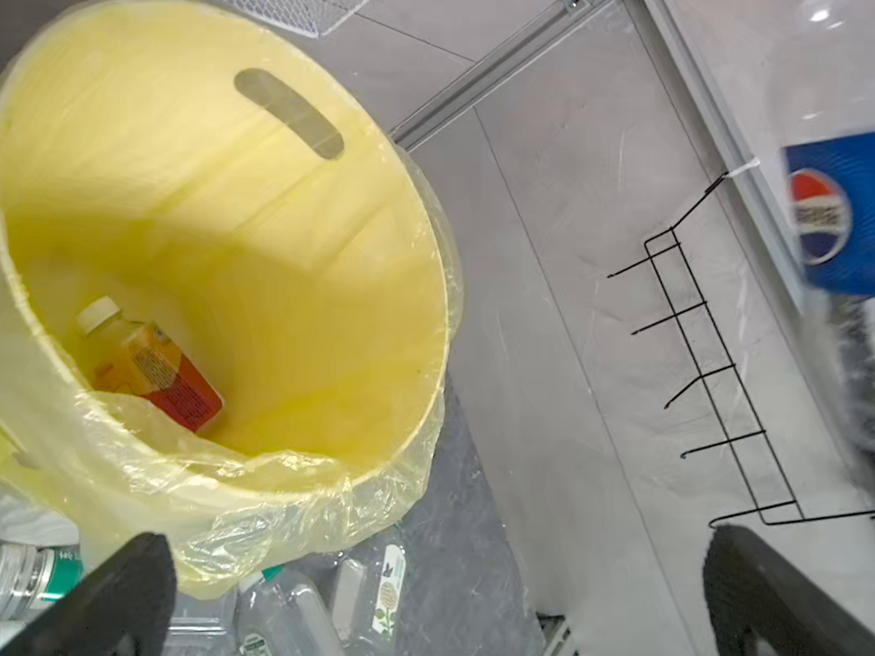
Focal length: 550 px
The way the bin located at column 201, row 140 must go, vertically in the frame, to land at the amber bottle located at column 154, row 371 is down.
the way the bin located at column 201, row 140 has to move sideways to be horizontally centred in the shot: right.
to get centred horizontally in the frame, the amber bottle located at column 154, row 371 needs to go right.
